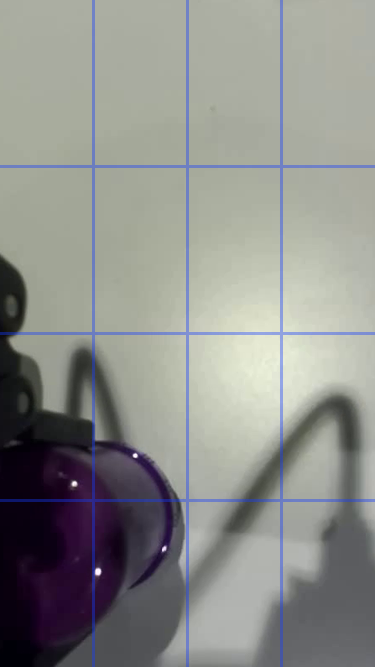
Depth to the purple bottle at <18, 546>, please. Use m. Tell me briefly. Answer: 0.125 m, roughly.
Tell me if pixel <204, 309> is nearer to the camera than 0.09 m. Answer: no
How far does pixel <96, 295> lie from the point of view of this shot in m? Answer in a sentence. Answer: It's about 0.219 m away.
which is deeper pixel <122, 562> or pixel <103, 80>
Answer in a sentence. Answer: Pixel <103, 80> sits farther back.
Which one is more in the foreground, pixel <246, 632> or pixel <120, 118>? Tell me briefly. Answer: Pixel <246, 632>.
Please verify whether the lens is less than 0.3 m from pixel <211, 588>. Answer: yes
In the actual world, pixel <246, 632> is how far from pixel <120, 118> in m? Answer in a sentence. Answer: My estimate is 0.184 m.
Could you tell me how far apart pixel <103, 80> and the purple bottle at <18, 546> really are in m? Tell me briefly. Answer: approx 0.184 m
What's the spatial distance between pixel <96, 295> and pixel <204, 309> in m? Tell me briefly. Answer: roughly 0.039 m
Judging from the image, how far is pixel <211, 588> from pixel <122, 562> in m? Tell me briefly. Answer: Straight line: 0.067 m.
